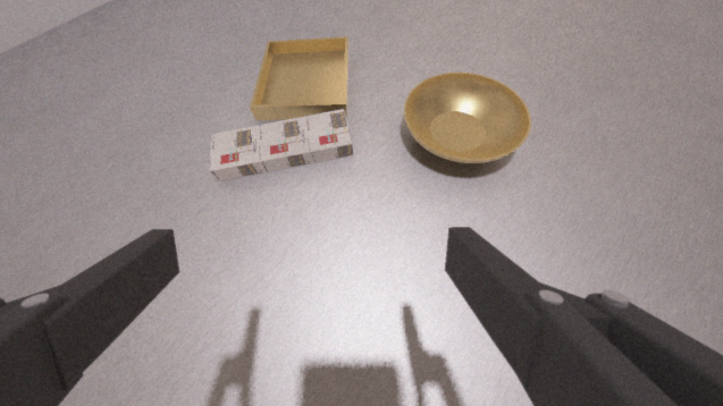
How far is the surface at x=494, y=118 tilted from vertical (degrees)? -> 59
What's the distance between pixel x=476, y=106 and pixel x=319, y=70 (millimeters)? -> 208
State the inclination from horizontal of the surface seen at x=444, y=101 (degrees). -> 31
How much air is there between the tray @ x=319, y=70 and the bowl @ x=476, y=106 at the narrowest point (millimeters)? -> 67
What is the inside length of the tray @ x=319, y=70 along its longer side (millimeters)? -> 125
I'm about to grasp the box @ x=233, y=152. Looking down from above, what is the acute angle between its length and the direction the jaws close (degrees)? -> 9
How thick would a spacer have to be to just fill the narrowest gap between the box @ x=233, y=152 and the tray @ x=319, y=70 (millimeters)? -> 6
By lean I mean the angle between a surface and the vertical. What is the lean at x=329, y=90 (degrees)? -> 90
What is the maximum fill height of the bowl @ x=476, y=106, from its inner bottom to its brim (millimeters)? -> 29
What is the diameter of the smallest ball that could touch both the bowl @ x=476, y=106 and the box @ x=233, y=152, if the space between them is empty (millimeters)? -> 60
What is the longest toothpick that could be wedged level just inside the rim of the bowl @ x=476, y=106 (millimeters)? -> 121
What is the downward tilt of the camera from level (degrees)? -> 63
